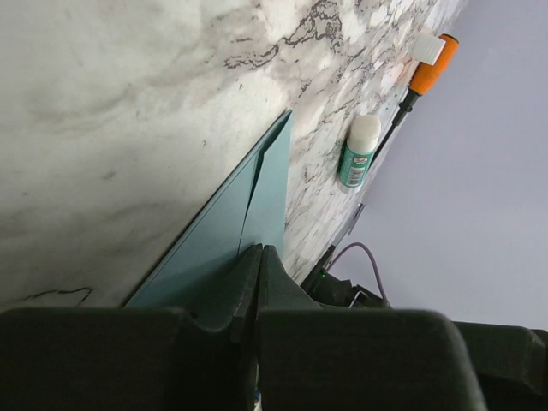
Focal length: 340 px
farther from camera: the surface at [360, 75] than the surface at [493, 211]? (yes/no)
No
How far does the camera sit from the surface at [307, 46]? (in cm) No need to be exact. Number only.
9
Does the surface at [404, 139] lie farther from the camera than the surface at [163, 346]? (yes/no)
Yes
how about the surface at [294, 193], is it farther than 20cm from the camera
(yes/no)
No
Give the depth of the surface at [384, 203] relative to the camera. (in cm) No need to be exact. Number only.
78
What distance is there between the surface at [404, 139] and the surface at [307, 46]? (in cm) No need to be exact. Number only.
67
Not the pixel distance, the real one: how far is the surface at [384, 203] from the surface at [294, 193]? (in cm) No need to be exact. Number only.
66
